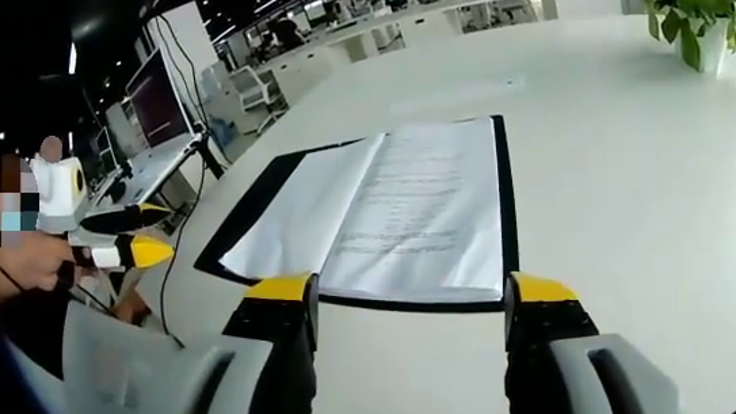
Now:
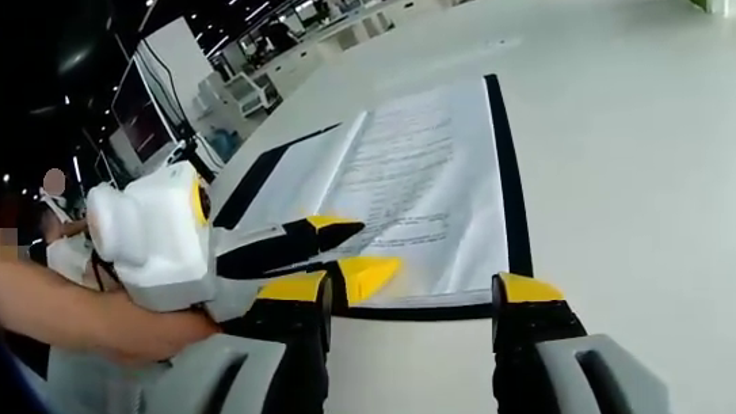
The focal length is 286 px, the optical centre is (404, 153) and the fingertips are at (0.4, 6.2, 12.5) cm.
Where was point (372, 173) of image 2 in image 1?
[390, 188]
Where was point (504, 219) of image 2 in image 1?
[501, 237]
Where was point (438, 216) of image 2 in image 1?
[448, 232]
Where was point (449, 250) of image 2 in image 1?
[455, 258]
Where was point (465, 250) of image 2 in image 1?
[468, 260]
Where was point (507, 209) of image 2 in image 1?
[503, 230]
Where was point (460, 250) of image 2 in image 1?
[464, 259]
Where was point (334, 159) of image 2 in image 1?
[356, 173]
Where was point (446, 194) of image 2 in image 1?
[455, 217]
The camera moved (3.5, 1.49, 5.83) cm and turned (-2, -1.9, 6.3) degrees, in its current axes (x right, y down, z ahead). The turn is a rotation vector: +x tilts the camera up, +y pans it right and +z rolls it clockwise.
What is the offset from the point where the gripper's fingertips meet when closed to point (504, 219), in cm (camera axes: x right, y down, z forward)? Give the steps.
Match in image 1: (501, 237)
Lens distortion: too large to triangulate
Estimated depth ≈ 18.8 cm
Right of the camera ≈ 7.0 cm
Down from the camera ≈ 4.6 cm
From the fingertips = (right, down, depth) - fingertips = (7.0, 4.6, 18.8) - (0.4, 6.2, 12.5) = (6.6, -1.6, 6.3) cm
Between the fingers? no
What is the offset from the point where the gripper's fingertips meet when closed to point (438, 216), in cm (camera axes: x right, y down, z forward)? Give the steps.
Match in image 1: (448, 232)
Lens distortion: too large to triangulate
Estimated depth ≈ 21.0 cm
Right of the camera = (x - centre x) * depth / focal length = (438 - 404) * 21.0 / 286 = 2.5 cm
Down from the camera = (y - centre y) * depth / focal length = (216 - 153) * 21.0 / 286 = 4.6 cm
From the fingertips = (right, down, depth) - fingertips = (2.5, 4.6, 21.0) - (0.4, 6.2, 12.5) = (2.1, -1.6, 8.5) cm
Between the fingers? no
